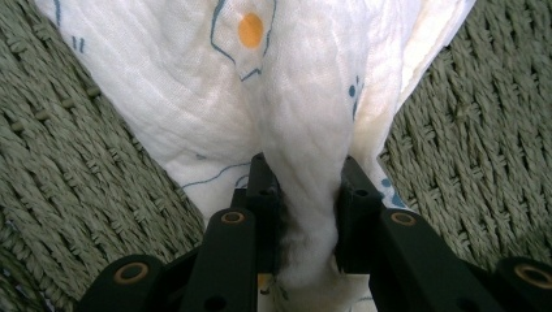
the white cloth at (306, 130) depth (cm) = 7.9
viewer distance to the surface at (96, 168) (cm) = 11.3
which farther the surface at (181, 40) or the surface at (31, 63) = surface at (31, 63)
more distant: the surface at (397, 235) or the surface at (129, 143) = surface at (129, 143)
